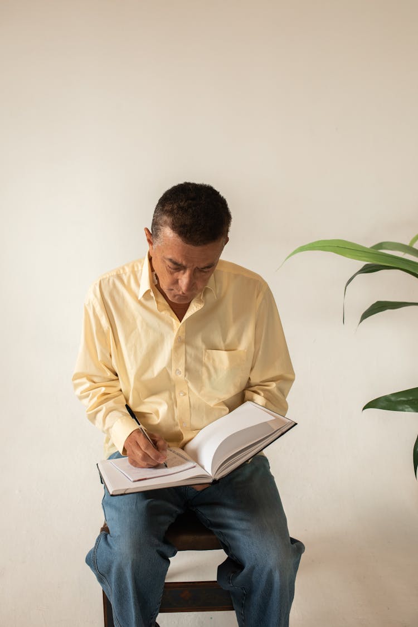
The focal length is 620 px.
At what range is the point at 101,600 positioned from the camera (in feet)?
5.74

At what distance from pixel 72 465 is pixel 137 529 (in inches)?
30.1

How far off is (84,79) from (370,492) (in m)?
1.59

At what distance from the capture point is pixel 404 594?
5.88 ft

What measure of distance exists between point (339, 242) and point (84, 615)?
1214mm

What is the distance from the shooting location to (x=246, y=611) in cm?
134

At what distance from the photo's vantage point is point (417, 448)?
1479mm

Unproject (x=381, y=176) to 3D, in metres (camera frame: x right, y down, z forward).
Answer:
(0.54, -0.43, 1.94)

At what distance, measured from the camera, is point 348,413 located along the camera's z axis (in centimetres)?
205

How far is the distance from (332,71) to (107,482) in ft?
4.61

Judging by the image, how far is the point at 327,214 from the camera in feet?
6.38

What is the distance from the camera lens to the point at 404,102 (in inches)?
75.6

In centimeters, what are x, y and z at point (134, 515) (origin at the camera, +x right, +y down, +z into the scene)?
(-16, 43, 132)

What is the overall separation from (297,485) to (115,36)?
5.01ft

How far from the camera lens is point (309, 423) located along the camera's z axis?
205 centimetres

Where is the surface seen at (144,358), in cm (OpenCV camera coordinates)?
(-15, 11, 148)

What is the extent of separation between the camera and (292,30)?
1890mm

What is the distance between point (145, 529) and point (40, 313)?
0.87m
